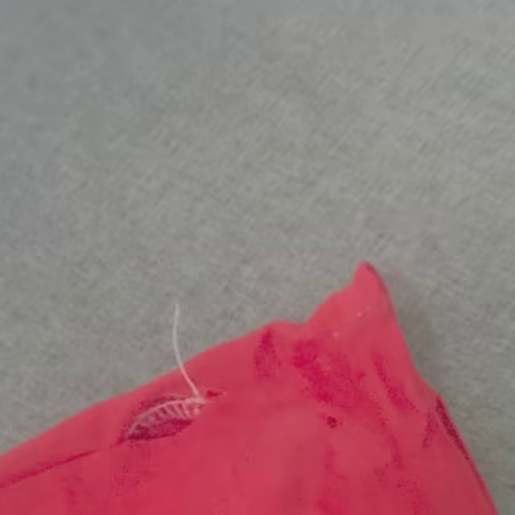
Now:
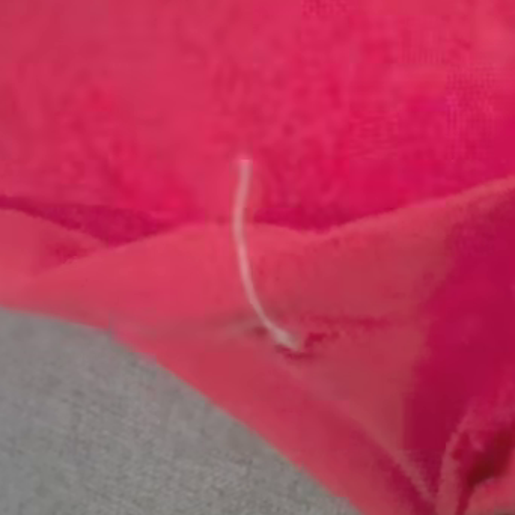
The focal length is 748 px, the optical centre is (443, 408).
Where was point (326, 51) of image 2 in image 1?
out of view
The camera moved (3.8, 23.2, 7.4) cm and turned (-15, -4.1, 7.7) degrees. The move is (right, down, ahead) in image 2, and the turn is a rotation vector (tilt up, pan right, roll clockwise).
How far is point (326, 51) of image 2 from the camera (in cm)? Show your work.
Same point in image 1: out of view, so can't triangulate
Depth by eye ~ 11.1 cm
